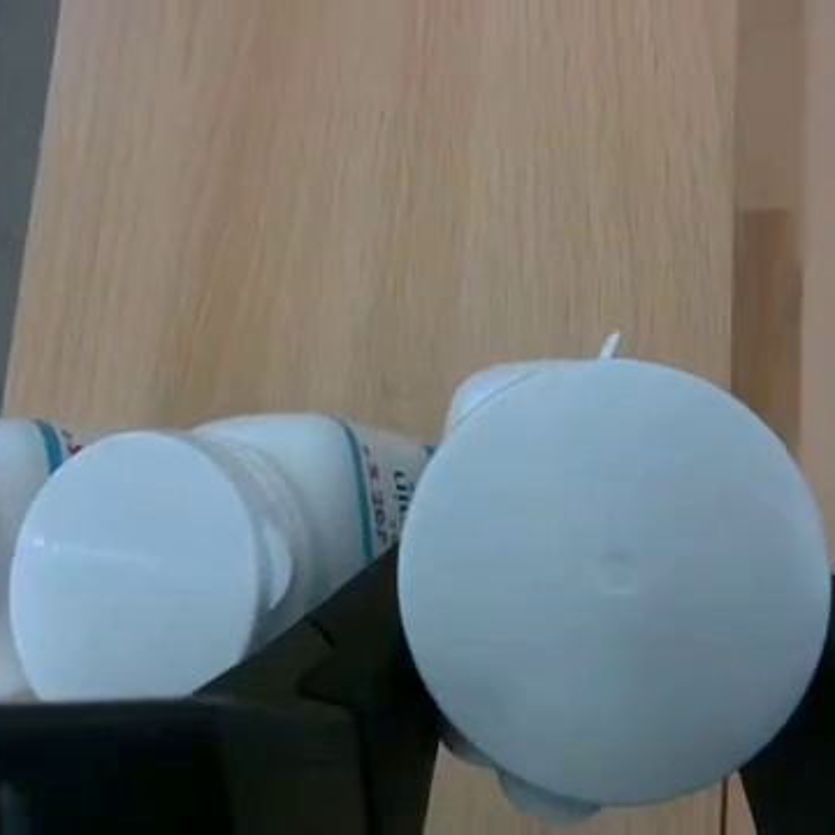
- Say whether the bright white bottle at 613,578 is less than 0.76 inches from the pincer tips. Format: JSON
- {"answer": false}
